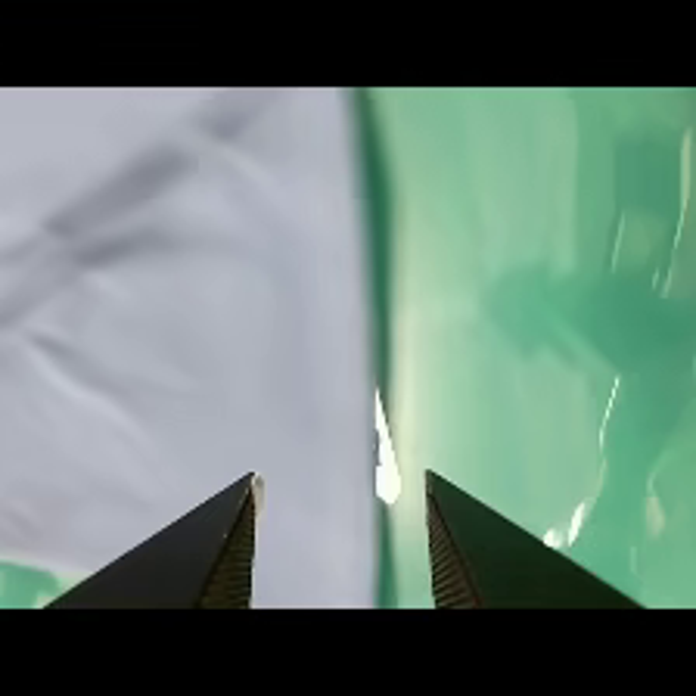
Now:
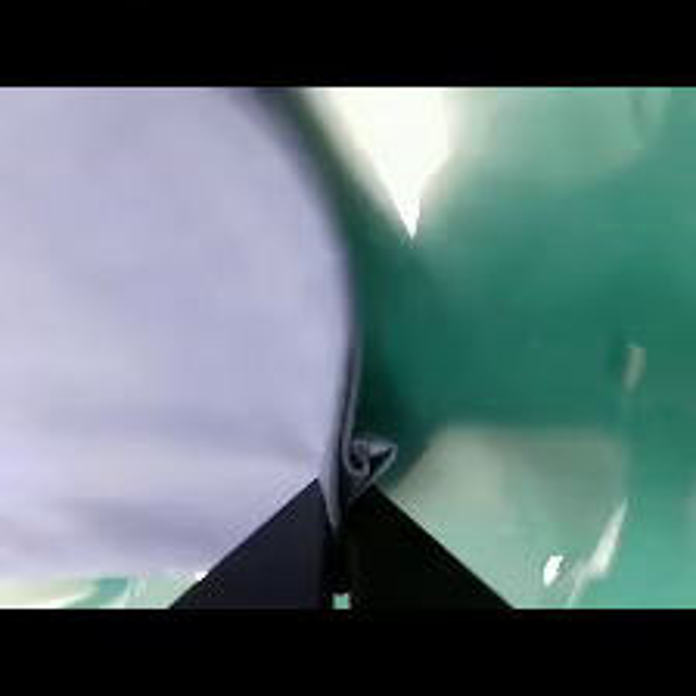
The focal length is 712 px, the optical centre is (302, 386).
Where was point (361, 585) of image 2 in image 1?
on the gripper
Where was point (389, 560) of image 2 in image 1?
on the gripper
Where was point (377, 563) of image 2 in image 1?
on the gripper
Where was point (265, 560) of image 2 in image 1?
on the gripper
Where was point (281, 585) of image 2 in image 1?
on the gripper
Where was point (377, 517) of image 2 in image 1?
on the gripper
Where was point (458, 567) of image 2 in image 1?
on the gripper
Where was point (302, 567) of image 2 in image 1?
on the gripper
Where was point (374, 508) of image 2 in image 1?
on the gripper
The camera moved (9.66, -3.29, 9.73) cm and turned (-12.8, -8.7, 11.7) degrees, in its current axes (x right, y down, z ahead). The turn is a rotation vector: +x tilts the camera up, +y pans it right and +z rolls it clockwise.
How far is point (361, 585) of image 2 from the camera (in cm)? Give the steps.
In image 1: it moves with the camera, so can't triangulate
Depth ≈ 11.5 cm
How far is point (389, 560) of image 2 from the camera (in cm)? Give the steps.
In image 1: it moves with the camera, so can't triangulate
Depth ≈ 11.8 cm
